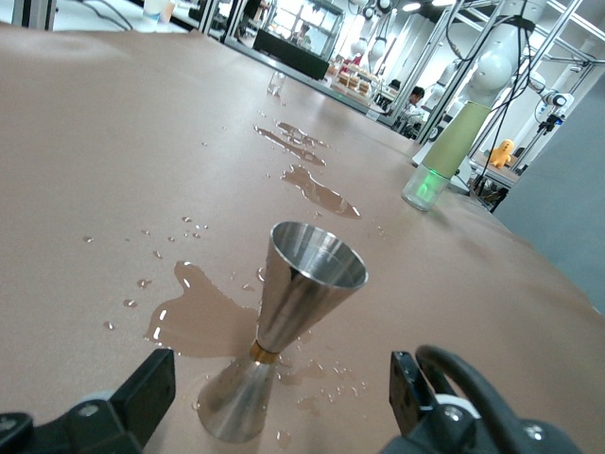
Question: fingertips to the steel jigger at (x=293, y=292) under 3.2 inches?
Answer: Yes.

